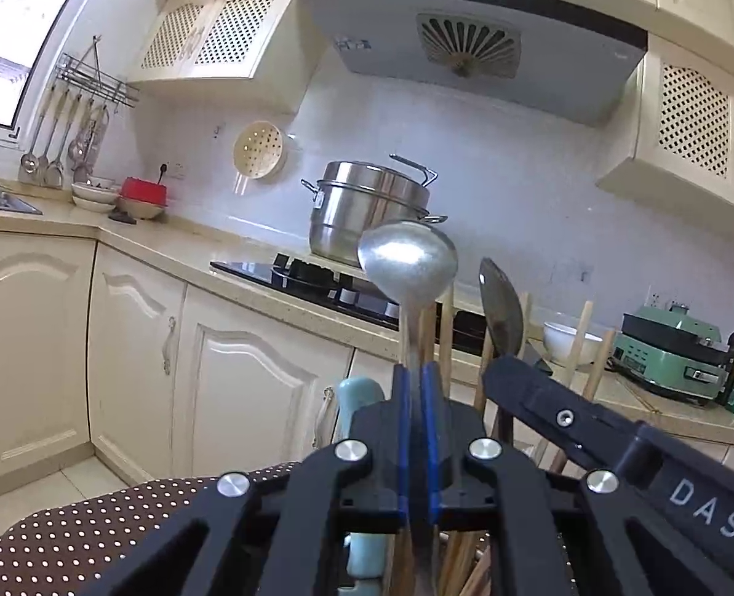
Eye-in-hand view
Next, the distance between the point at [452, 217] and the point at [182, 112]. (Unit: centimeters)
=> 122.5
Distance, the point at [720, 138] to the point at [126, 517]? (Unit: centimeters)
=> 128.3
Where along the depth axis is the point at [290, 161], counting from the camera? (Unit: centimeters)
=> 124.6
Report the point-to-point distance between the point at [732, 220] and the point at [520, 289]. (Unit: centimeters)
=> 71.6
Is the point at [182, 112] or the point at [732, 220] the nearer one?
=> point at [732, 220]
how far away is the point at [720, 138] from the camera in this shot
(Unit: centimeters)
=> 59.1
Which of the point at [126, 517] and the point at [520, 289] is at the greater distance from the camera?
=> point at [520, 289]
